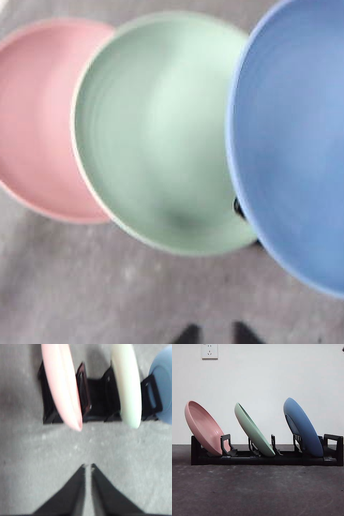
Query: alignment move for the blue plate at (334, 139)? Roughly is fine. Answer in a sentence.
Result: You point straight at the blue plate at (334, 139) after moving 3 in right and 0 in up.
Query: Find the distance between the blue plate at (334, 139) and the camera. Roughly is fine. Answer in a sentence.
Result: The depth at the blue plate at (334, 139) is 13 in.
